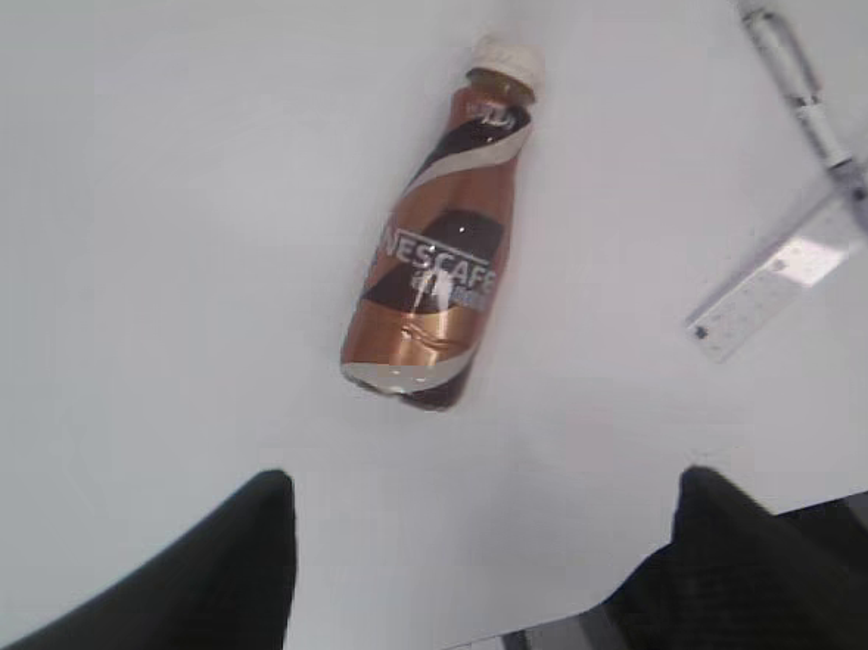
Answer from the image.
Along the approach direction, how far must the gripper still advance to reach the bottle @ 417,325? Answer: 7.0 inches.
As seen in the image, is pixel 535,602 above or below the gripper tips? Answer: Below.
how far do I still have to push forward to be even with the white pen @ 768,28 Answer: 10.8 inches.
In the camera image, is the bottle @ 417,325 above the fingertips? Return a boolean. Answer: True.
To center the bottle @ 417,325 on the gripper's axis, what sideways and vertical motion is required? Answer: 1.0 inches to the left, 1.3 inches down.
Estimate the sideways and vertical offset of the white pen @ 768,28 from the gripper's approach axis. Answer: 5.3 inches to the right, 3.2 inches up.
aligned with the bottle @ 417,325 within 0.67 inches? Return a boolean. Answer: False
